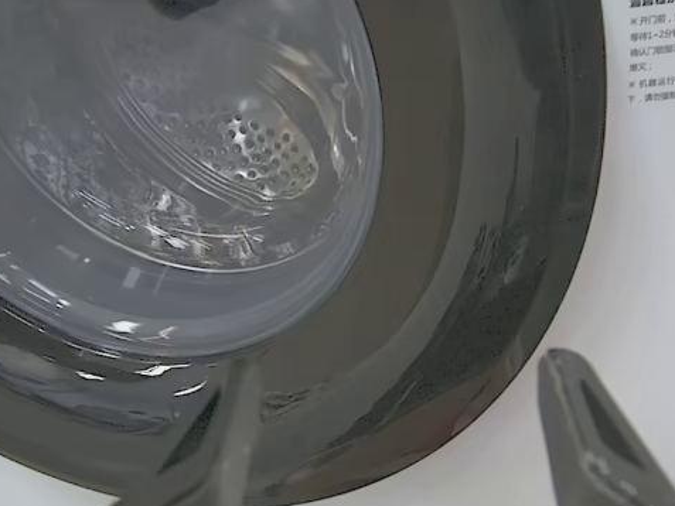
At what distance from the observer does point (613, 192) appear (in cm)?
32.2

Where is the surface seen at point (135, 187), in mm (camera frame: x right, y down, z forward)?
(-116, -37, 412)

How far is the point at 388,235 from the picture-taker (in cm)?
33.8

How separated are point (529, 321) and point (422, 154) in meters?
0.098

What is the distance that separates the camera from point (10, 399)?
0.442 metres

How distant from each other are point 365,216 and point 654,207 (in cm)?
13.9

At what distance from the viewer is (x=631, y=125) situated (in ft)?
1.007

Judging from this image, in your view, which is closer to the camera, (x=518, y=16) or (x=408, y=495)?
(x=518, y=16)

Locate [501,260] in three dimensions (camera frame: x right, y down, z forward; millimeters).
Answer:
(77, 4, 321)

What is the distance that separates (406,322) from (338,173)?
0.084 m

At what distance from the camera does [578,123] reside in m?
0.282

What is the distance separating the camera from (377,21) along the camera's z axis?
295mm

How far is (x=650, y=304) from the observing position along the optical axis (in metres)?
0.345

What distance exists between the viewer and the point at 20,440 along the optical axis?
444mm

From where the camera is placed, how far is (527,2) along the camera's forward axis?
26.6cm

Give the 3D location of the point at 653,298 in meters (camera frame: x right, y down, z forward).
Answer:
(0.162, 0.023, 0.343)

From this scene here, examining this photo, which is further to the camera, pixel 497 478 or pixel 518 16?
pixel 497 478

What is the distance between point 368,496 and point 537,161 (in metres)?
0.277

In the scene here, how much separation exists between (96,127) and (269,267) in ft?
0.409

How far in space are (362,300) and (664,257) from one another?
15.3 centimetres
